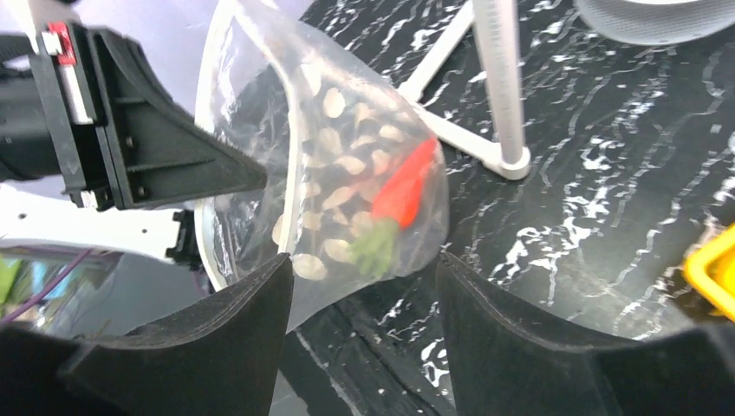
Prompt: the depth at the spot at x=48, y=260?
A) 0.52 m
B) 0.81 m
Response: B

Prompt: Is the spot at x=217, y=112 more in the foreground than the spot at x=182, y=222?
A) No
B) Yes
Response: B

Prompt: Say the depth of the spot at x=57, y=203.
A) 0.42 m
B) 0.21 m
C) 0.11 m
Response: A

Prompt: I'm checking: the spot at x=667, y=31 further than 0.77 m from the camera?
A) Yes
B) No
Response: B

Prompt: Give the depth of the spot at x=545, y=44 relative to the camera.
A) 0.49 m
B) 0.28 m
C) 0.88 m
Response: A

Prompt: Is the spot at x=461, y=114 less than 0.3 m out from the lens?
A) No
B) Yes
Response: A

